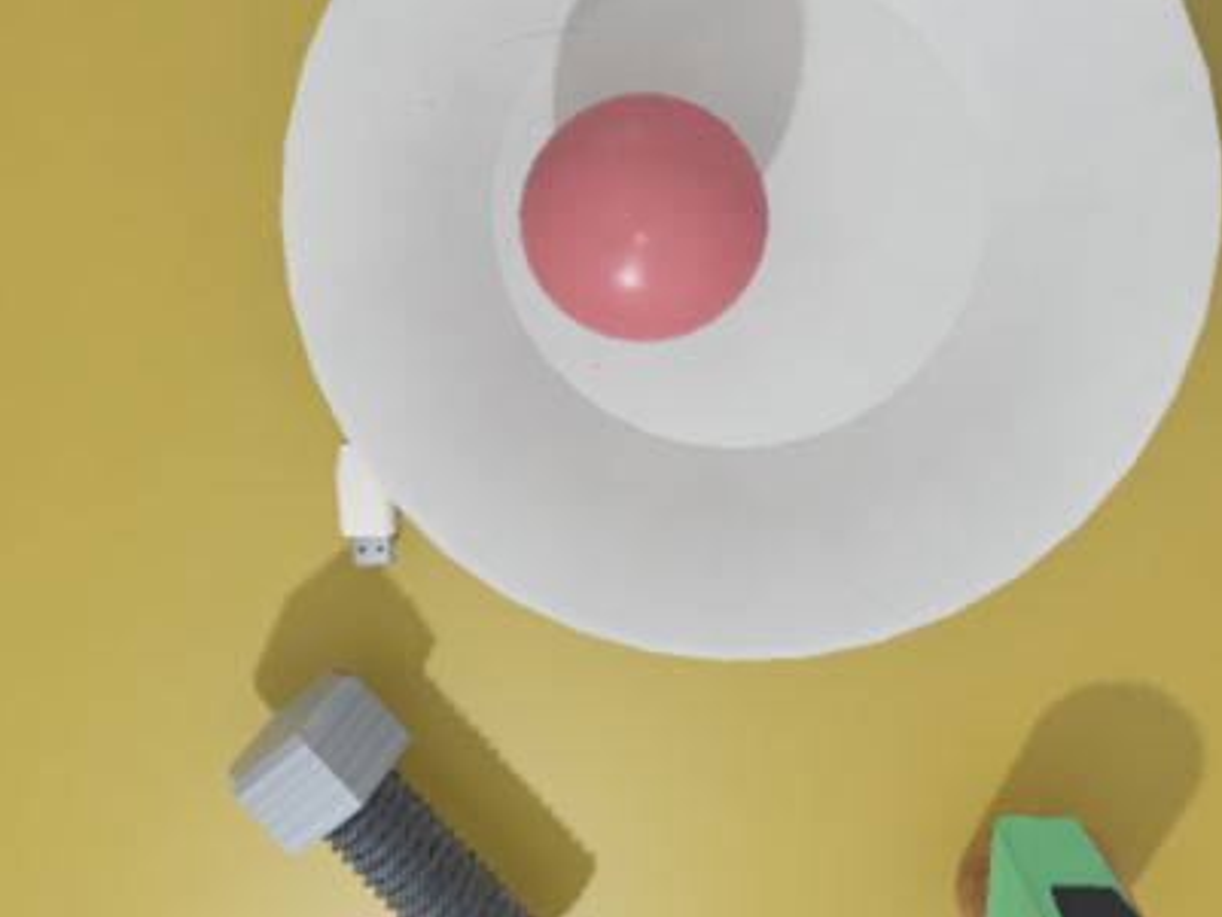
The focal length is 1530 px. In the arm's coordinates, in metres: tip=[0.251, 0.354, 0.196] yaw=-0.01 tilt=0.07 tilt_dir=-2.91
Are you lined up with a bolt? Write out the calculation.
Bolt: at (397, 845)
Where the gripper would land: (561, 455)
Offset right in the image ≈ -0.029 m
Offset up in the image ≈ -0.075 m
Image right, in the arm's axes = (cos(yaw), sin(yaw)) = (cos(-0.01), sin(-0.01)) = (1.000, -0.010)
Image up, in the arm's axes = (-sin(yaw), cos(yaw)) = (0.010, 1.000)
Move = offset right × image right + offset up × image up = -0.029 × (1.000, -0.010) + (-0.075) × (0.010, 1.000) = (-0.030, -0.075) m
Target = tip + move = (0.251, 0.354) + (-0.030, -0.075) = (0.221, 0.279) m
Length of the move = √((-0.030)² + (-0.075)²) = 0.081 m
Lined up (within 0.02 m)? 0.081 ≥ 0.02, so no
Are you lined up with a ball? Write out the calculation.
Ball: at (644, 217)
Where the gripper would land: (561, 455)
Offset right in the image ≈ 0.014 m
Offset up in the image ≈ 0.051 m
Image right, in the arm's axes = (cos(yaw), sin(yaw)) = (cos(-0.01), sin(-0.01)) = (1.000, -0.010)
Image up, in the arm's axes = (-sin(yaw), cos(yaw)) = (0.010, 1.000)
Move = offset right × image right + offset up × image up = 0.014 × (1.000, -0.010) + 0.051 × (0.010, 1.000) = (0.015, 0.051) m
Target = tip + move = (0.251, 0.354) + (0.015, 0.051) = (0.266, 0.405) m
Length of the move = √(0.015² + 0.051²) = 0.053 m
Lined up (within 0.02 m)? 0.053 ≥ 0.02, so no
